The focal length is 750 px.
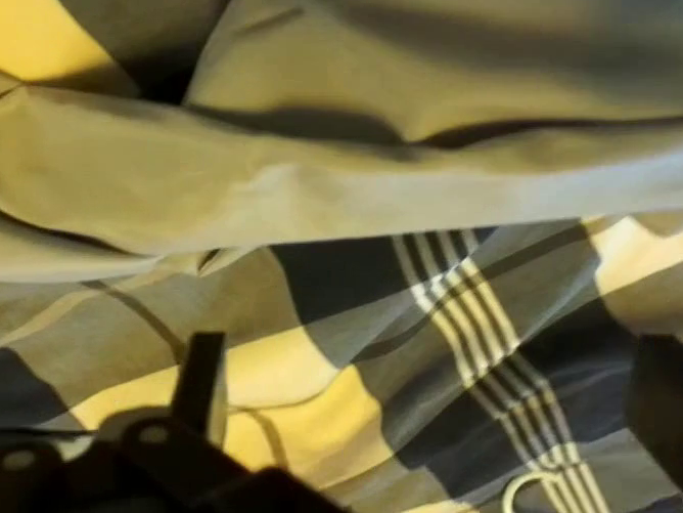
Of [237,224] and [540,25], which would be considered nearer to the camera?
[540,25]

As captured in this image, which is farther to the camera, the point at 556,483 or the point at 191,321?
the point at 556,483

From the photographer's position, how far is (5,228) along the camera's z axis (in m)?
0.299

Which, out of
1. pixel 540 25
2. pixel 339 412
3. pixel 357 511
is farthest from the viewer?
pixel 357 511

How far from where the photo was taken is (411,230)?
11.83 inches

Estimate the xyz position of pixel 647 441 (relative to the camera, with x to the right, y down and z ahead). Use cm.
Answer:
(6.2, 3.8, 15.8)

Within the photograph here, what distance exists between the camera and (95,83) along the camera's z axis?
30.2 centimetres

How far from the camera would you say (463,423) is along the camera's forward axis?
47.2cm

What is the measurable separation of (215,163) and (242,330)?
0.155m

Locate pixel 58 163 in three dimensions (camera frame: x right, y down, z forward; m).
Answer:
(-0.112, -0.037, 0.291)

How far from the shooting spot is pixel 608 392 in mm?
502

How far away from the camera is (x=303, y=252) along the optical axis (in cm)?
37.9

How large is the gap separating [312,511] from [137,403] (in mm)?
382

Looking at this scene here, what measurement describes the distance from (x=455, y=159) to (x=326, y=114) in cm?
5.0

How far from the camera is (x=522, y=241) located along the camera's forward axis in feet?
1.343

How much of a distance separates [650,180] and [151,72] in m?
0.193

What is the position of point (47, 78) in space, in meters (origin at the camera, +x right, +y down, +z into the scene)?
(-0.119, -0.072, 0.297)

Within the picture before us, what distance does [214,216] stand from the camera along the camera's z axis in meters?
0.287

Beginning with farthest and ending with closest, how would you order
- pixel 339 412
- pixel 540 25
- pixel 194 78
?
pixel 339 412
pixel 194 78
pixel 540 25

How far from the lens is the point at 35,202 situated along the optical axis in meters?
0.295

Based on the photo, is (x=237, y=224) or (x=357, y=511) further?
(x=357, y=511)

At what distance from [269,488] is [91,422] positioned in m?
0.393
